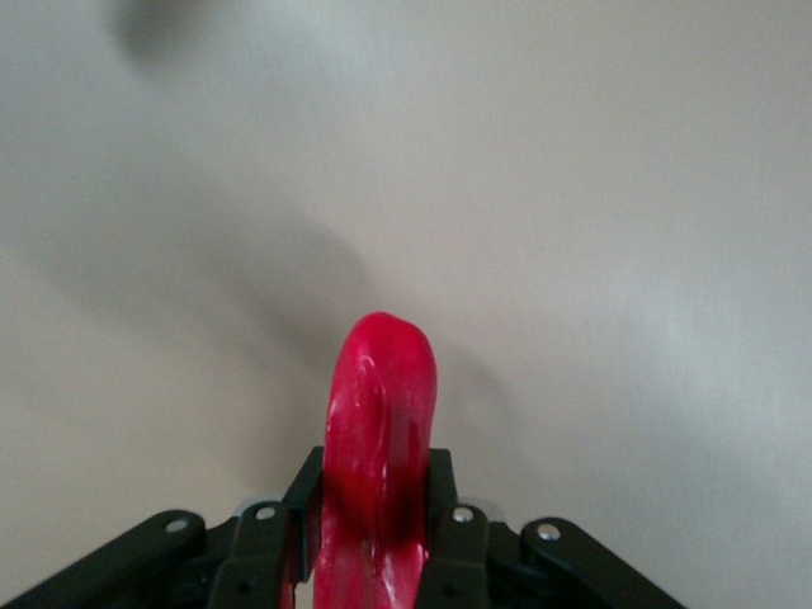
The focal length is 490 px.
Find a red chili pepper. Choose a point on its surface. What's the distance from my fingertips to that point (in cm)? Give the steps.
Where the fingertips would meet: at (379, 495), depth ≈ 16.4 cm
Red chili pepper: at (373, 555), depth ≈ 12.8 cm
Forward = object depth - fingertip depth = 12.8 - 16.4 = -3.6 cm
Right of the fingertips ≈ 0.1 cm
Down from the fingertips ≈ 0.2 cm
Total distance = sqrt(forward^2 + right^2 + down^2) = sqrt((-3.6)^2 + 0.1^2 + 0.2^2) = 3.6 cm
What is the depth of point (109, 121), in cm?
21.1
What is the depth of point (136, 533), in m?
0.108
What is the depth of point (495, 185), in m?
0.202
